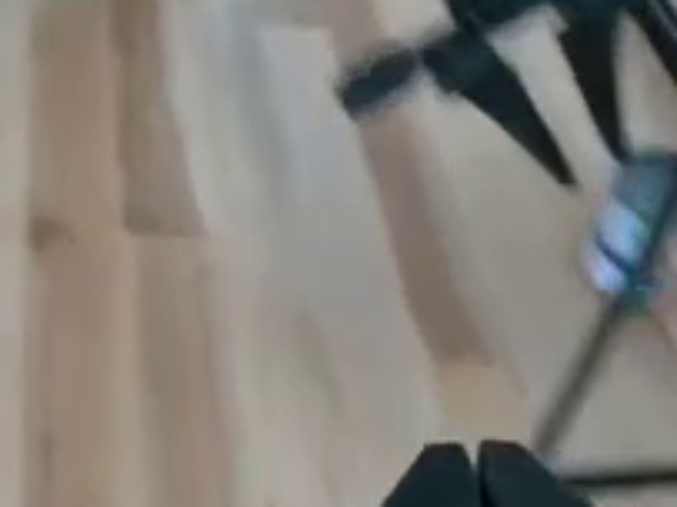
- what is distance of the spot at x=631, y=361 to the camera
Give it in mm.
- 505 millimeters
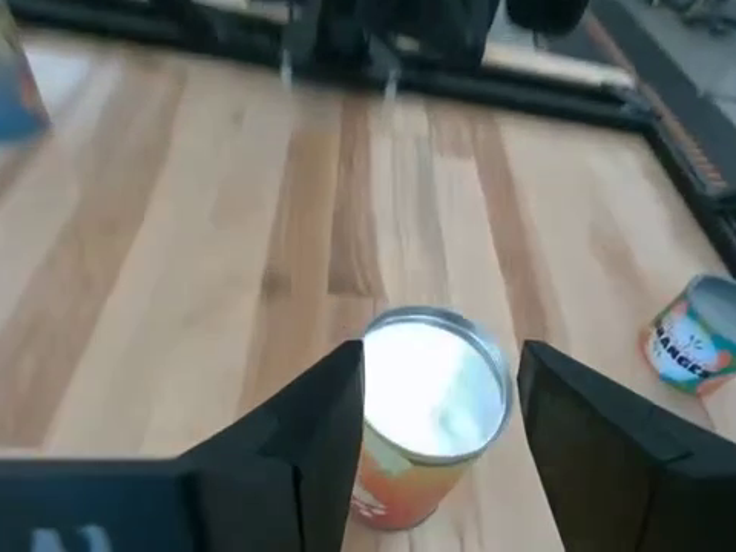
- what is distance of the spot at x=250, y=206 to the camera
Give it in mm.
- 376 millimeters
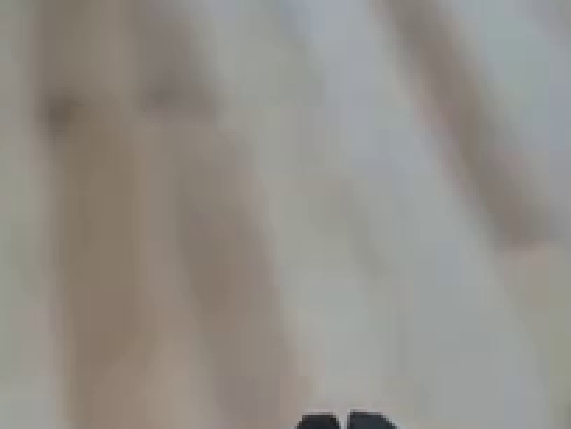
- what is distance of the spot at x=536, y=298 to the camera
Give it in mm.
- 359 millimeters
